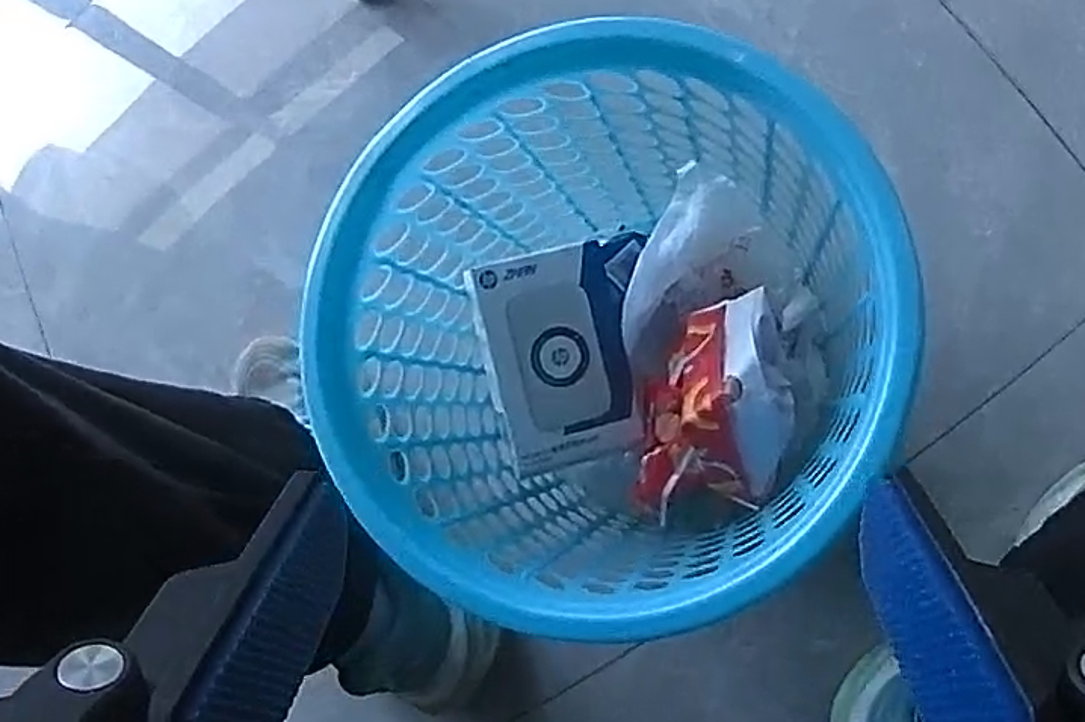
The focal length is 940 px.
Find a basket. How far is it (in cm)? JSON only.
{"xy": [562, 135], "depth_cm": 48.5}
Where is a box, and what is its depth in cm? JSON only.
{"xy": [546, 313], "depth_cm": 50.9}
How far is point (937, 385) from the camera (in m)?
0.578
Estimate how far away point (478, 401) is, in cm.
54.3
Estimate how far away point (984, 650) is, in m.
0.080
